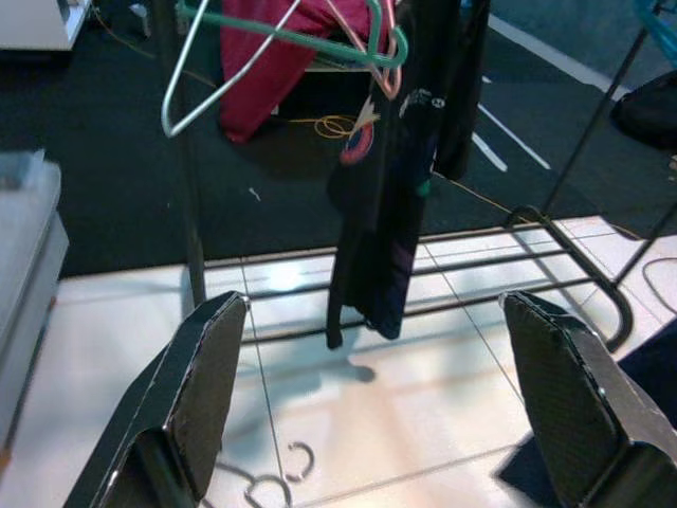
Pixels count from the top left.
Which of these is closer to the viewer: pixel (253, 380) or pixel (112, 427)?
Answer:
pixel (112, 427)
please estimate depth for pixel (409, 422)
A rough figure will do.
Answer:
93 cm
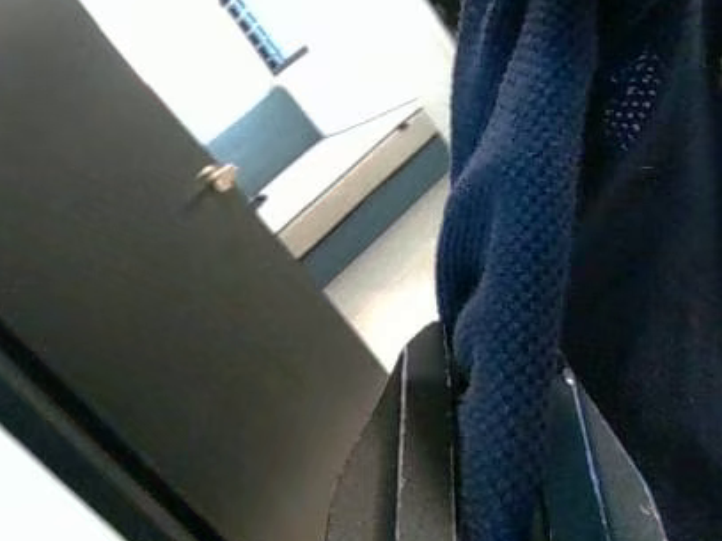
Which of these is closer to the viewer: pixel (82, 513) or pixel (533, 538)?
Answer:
pixel (533, 538)
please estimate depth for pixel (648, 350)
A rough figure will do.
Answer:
10 cm
